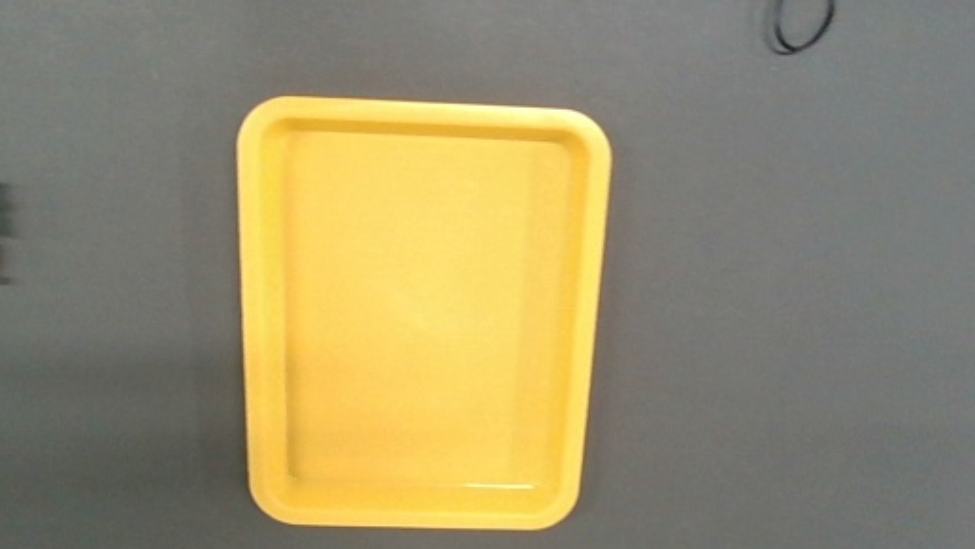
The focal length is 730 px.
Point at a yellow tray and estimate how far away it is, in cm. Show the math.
Pixel: (421, 253)
Endpoints: (410, 525), (425, 105)
Span in pixels = √((425 - 410)² + (525 - 105)²) = 420 px
Real span ≈ 33.4 cm
Depth = focal length · real span / span in pixels = 730 · 33.4 / 420 = 58.1 cm
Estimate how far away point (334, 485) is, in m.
0.62
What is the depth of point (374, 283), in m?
0.57
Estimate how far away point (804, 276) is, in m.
0.58
